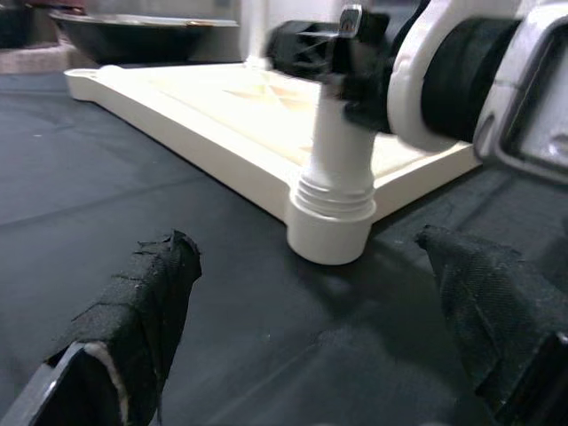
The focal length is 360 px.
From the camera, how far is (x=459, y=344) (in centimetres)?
8.1

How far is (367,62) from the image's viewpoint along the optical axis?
6.03 inches

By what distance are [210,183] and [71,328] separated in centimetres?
25.9

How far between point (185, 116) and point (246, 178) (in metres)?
0.122

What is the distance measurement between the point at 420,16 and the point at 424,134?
4.4 cm

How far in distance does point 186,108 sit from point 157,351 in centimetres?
35.0

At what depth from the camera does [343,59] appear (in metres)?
0.161

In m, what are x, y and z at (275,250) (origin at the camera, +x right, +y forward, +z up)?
(-0.007, 0.240, -0.026)

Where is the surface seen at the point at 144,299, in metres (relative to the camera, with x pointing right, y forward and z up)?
(-0.027, 0.069, -0.017)

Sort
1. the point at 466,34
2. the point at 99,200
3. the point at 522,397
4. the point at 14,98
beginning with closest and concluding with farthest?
the point at 522,397 < the point at 466,34 < the point at 99,200 < the point at 14,98

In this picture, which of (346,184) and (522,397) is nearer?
(522,397)

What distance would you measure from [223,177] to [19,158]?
0.635 ft

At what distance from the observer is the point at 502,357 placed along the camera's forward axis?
67 mm

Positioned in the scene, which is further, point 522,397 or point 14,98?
point 14,98

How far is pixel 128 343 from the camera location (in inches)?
2.49

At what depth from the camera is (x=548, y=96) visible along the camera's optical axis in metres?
0.102

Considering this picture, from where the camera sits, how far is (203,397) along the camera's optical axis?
149 millimetres

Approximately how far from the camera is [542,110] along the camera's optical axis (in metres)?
0.104

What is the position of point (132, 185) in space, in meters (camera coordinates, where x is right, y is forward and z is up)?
(-0.130, 0.304, 0.022)

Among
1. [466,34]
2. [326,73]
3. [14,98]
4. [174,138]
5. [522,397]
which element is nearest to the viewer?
[522,397]

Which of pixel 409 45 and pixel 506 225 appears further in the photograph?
pixel 506 225

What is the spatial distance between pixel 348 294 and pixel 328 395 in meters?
0.066

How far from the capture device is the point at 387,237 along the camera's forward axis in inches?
10.35
